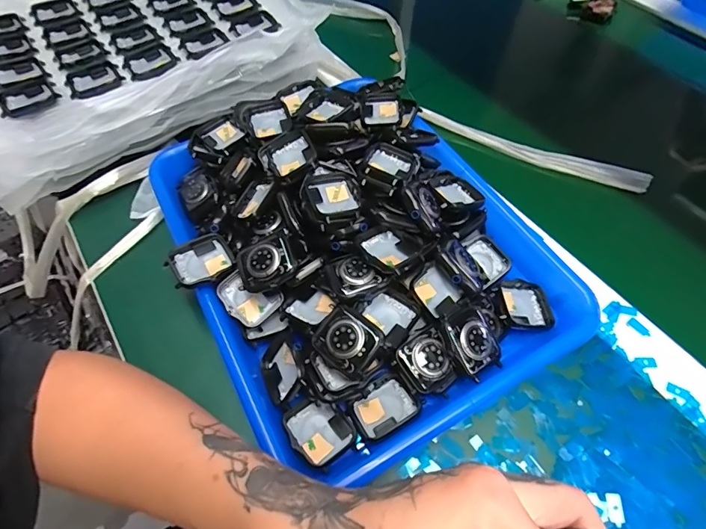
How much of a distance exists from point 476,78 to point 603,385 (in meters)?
1.314

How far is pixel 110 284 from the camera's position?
0.373m

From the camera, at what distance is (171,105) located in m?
0.391

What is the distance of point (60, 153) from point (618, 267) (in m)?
0.590

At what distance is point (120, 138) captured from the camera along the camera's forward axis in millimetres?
391

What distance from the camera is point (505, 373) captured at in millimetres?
277

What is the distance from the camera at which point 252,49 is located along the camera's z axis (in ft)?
1.299

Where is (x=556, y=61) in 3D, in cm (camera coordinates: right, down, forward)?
(92.5, -92.2, 191.5)

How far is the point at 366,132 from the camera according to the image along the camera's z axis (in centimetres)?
37.5

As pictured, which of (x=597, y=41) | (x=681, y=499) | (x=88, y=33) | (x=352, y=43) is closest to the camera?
(x=681, y=499)

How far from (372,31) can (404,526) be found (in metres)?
0.580

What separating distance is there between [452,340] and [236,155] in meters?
0.247

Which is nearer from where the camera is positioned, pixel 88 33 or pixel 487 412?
pixel 487 412

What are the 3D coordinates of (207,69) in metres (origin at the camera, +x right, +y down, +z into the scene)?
(-0.133, -0.178, 0.385)

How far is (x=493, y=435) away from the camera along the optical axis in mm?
285

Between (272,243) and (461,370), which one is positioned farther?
(272,243)

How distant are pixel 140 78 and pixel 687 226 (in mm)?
1014

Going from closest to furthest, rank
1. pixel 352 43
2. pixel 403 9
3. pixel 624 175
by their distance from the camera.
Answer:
pixel 624 175, pixel 352 43, pixel 403 9

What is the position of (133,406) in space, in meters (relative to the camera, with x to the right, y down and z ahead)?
(-0.122, 0.079, 0.234)

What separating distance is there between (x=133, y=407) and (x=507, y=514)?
0.639ft

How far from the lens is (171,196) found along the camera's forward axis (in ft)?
1.284

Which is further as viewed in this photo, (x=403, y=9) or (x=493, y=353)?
(x=403, y=9)

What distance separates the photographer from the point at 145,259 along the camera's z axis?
1.272ft
